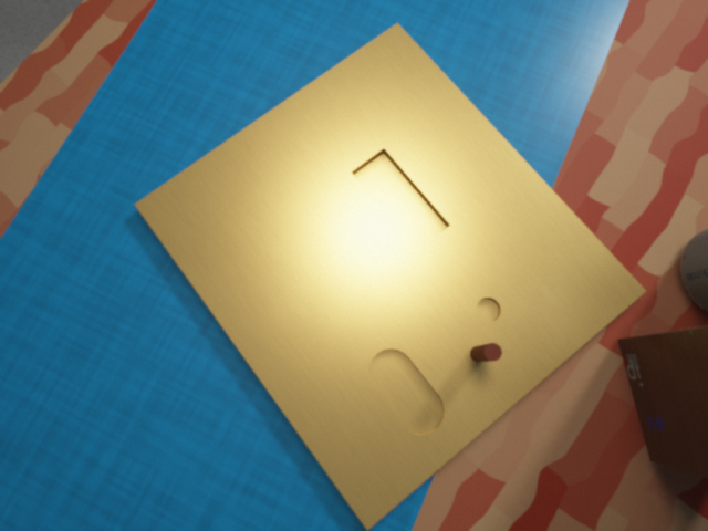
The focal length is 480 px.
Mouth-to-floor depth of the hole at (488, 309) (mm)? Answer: 4 millimetres
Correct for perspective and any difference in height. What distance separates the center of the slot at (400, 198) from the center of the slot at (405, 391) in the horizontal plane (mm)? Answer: 105 millimetres
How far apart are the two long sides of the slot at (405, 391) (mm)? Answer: 24 millimetres
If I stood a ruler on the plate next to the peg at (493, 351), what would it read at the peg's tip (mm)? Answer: 29 millimetres
